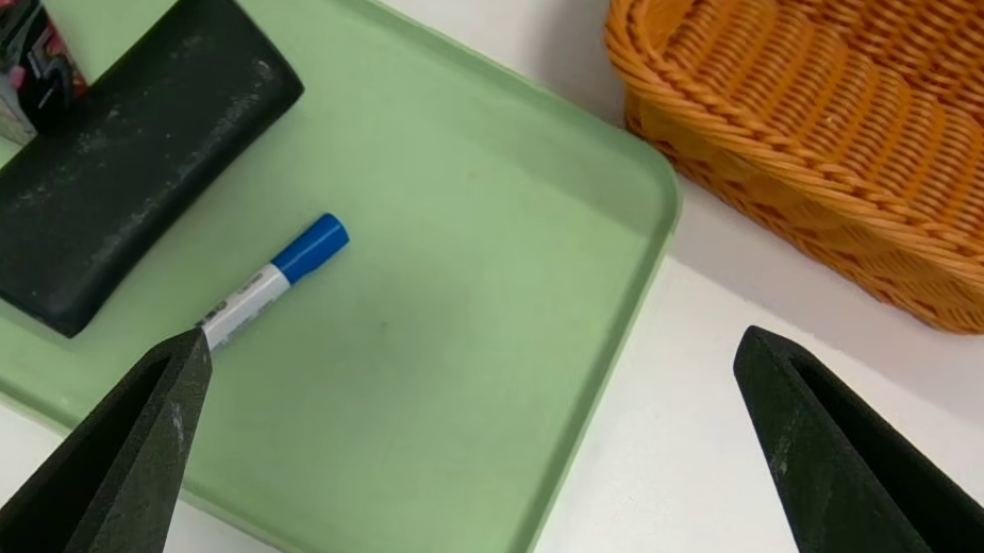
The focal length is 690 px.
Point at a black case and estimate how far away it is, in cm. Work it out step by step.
Position in the image: (48, 235)
Edges: (69, 114), (171, 223)
Span in pixels = sqrt((171 - 69)^2 + (223 - 114)^2) = 149 px
True span: about 6.3 cm
Depth = focal length * true span / span in pixels = 690 * 6.3 / 149 = 29.2 cm
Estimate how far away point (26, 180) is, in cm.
29.0
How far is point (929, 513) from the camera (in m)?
0.08
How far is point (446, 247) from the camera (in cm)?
35.0
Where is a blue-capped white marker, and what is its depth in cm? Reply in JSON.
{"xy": [322, 238], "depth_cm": 32.7}
